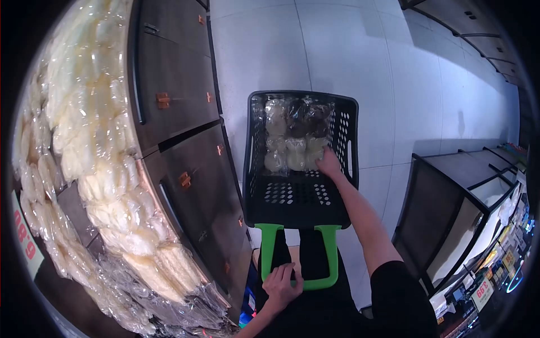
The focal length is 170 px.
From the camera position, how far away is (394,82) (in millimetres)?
841

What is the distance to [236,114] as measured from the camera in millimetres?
1033

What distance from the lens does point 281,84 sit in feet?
3.086

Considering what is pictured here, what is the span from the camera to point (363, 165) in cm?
118.1

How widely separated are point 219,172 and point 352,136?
67.2 centimetres

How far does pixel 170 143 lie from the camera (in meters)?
0.484

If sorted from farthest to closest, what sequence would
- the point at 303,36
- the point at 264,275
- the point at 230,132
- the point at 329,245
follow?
the point at 230,132
the point at 303,36
the point at 329,245
the point at 264,275

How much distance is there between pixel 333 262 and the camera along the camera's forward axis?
455mm

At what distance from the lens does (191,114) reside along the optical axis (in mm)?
608

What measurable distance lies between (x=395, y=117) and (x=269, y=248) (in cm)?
116.1

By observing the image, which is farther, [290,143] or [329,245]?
[290,143]

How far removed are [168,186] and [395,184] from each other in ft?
4.841

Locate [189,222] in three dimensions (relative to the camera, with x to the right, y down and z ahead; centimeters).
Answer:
(-29.9, 16.2, 52.7)

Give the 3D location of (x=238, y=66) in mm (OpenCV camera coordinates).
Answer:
(-234, -678, 907)

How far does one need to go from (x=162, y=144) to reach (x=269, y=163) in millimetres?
532

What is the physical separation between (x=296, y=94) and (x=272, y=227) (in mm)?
575

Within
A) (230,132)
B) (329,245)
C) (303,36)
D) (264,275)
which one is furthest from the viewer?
(230,132)

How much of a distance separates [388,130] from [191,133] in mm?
1218

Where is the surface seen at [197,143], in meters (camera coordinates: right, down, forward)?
(-0.340, -0.135, 0.678)

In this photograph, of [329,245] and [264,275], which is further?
[329,245]

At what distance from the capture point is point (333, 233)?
550mm

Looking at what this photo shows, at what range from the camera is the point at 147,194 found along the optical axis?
359mm

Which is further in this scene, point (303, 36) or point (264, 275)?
point (303, 36)
